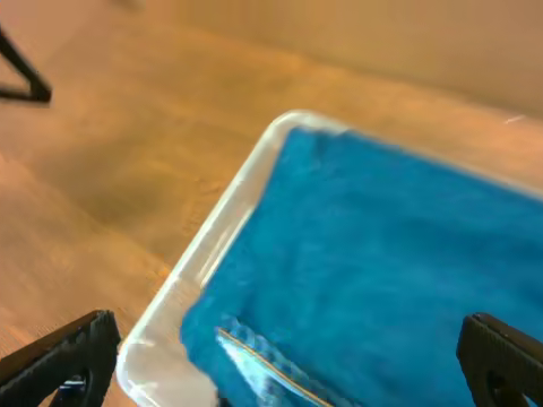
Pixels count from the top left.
Operator: What's the camera depth reading for the spot at pixel <108, 355>? Round it.
Robot: 0.10m.
Operator: What's the camera depth reading for the spot at pixel <250, 224>? Round it.
Robot: 0.34m.
Operator: What's the camera depth reading for the spot at pixel <71, 206>? Round it.
Robot: 0.56m.
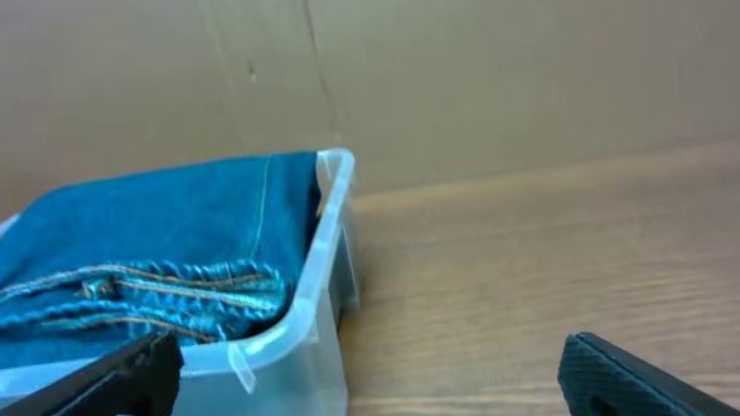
Operator: What's the camera depth reading for the spot at pixel <235, 95>? Round it.
Robot: 0.60m.
Operator: What's the camera depth reading for the spot at pixel <427, 396>? Round it.
Robot: 0.30m.
Operator: What's the camera depth reading for the spot at pixel <506, 138>? Round it.
Robot: 0.59m.
